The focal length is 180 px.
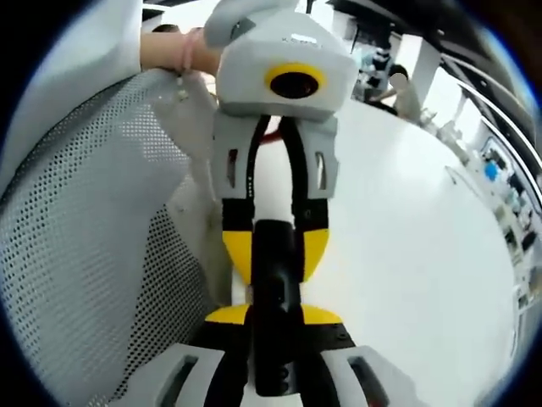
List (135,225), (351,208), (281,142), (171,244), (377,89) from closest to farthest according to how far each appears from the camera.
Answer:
(135,225), (171,244), (351,208), (281,142), (377,89)

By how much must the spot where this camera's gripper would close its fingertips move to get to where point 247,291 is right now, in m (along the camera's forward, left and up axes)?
(0.005, 0.030, -0.004)

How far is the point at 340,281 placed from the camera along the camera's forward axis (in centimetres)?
15.0

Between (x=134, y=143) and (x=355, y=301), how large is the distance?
25.1 cm

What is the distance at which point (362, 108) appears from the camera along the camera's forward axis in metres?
0.515

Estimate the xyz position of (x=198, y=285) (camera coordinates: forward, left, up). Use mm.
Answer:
(153, 70, -66)

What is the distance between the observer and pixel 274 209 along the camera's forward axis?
0.625 feet

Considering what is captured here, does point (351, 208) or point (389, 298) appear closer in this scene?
point (389, 298)

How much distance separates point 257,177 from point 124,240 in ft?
0.536

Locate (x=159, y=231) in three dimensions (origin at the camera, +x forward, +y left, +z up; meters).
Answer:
(0.148, 0.108, -0.015)

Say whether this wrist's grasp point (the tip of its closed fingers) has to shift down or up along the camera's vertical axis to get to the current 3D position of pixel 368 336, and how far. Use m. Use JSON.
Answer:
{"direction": "down", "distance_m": 0.053}

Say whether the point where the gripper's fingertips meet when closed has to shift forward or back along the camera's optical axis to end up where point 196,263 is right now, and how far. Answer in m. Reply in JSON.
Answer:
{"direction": "forward", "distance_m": 0.034}

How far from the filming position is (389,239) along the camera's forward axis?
18.3 centimetres

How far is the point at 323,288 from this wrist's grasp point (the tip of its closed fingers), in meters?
0.040

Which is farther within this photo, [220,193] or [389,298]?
[389,298]

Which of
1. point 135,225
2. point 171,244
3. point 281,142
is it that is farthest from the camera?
point 281,142

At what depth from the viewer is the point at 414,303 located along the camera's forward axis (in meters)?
0.135

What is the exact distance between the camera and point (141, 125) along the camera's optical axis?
0.122 m

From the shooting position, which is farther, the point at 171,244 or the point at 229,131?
the point at 171,244

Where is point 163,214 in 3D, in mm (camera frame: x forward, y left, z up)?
(156, 109, 2)

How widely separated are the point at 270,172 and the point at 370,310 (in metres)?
0.196

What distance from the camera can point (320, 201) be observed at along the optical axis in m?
0.115

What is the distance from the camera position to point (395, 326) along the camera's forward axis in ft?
0.398

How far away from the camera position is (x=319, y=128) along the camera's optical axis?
0.346ft

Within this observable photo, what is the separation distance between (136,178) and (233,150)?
103 mm

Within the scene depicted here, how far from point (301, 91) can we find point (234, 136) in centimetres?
5.2

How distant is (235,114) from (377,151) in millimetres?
335
